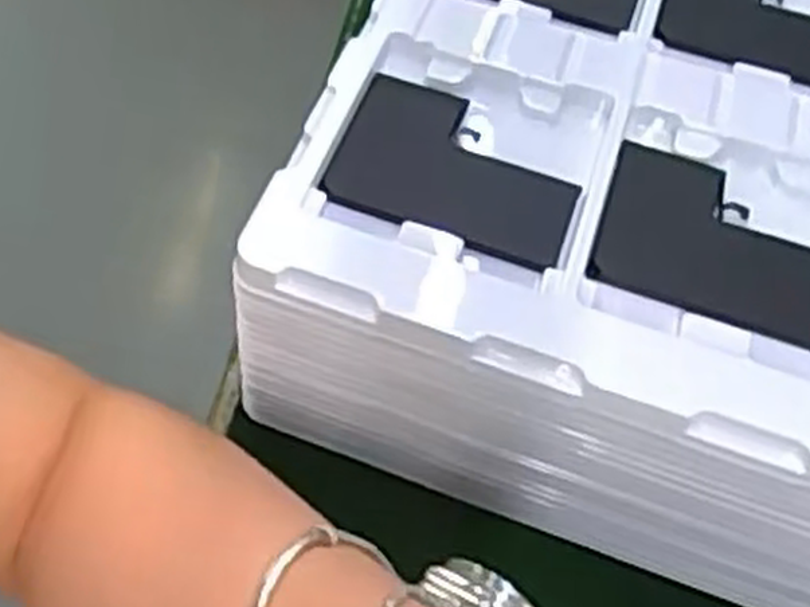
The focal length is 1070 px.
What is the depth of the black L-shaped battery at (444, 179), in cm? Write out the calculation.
Edge pixels: (344, 133), (574, 211)
Real size ≈ 9.0 cm
Apparent size = √((574 − 344)² + (211 − 133)²) = 243 px
Distance = focal length × real size / apparent size = 1070 × 9.0 / 243 = 39.6 cm
